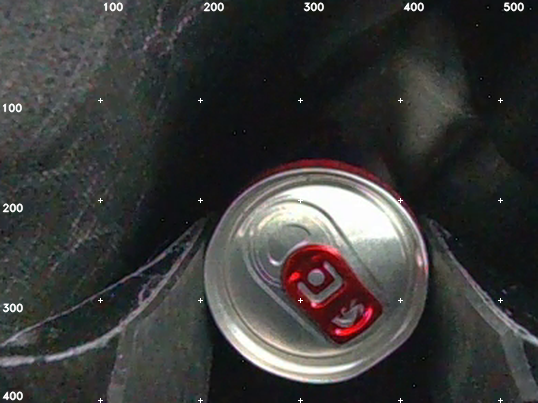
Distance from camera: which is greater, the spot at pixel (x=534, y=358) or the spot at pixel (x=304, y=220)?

spot at pixel (x=304, y=220)

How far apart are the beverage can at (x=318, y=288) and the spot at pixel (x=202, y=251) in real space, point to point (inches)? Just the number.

1.1

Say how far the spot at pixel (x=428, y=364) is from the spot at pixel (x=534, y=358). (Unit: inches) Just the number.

2.6

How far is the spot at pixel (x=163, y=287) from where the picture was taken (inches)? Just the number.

4.0

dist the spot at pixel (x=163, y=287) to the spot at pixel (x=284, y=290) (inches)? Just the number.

1.2

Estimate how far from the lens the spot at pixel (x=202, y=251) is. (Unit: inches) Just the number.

4.9

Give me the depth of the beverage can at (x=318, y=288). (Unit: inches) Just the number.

4.8

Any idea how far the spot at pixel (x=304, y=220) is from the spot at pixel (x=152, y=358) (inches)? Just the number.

1.8

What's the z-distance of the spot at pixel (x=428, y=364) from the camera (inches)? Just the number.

4.9

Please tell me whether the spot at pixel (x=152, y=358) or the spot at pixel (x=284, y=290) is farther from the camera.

spot at pixel (x=284, y=290)

